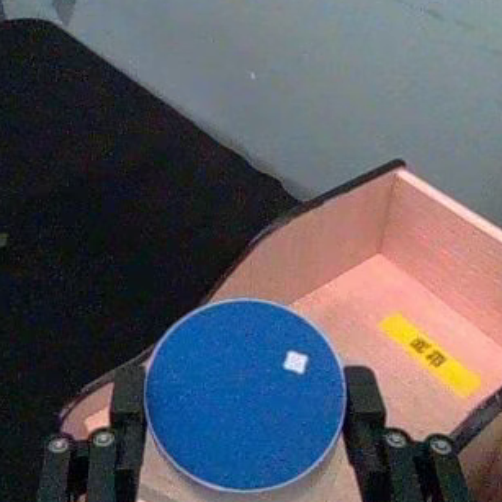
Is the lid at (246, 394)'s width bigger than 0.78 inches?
Yes

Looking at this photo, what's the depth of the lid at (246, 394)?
About 5.9 inches

